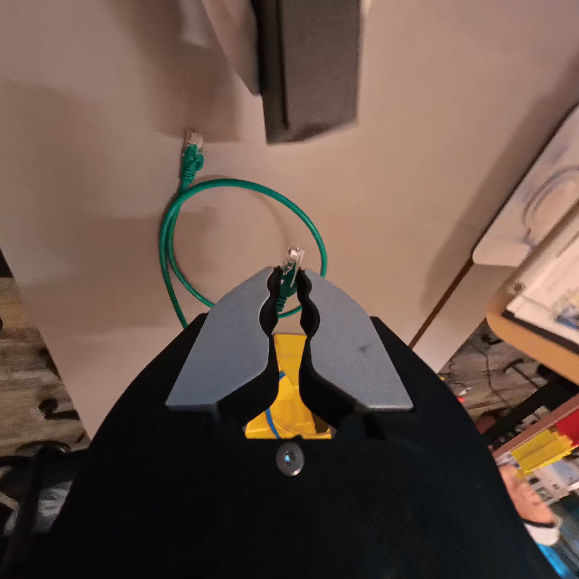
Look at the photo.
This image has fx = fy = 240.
Input: Nearer to camera: the spot at <481, 267>, or the spot at <364, 422>?
Output: the spot at <364, 422>
Input: Nearer to camera: the spot at <289, 462>, or the spot at <118, 95>?
Output: the spot at <289, 462>
Input: Nearer to camera: the spot at <141, 372>, or the spot at <558, 197>?
Output: the spot at <141, 372>
Input: The spot at <364, 422> and the spot at <141, 372>: distance? (in centimeters)
Output: 6.5 cm
Input: What's the z-distance of the spot at <351, 372> from the camera? (in centimeters)
Output: 7.3 cm
Input: distance the spot at <118, 95> and the spot at <558, 197>
(in centimeters)
Output: 55.0 cm
Input: Distance, the spot at <351, 372> to the spot at <481, 267>? (in centimeters)
Output: 47.9 cm
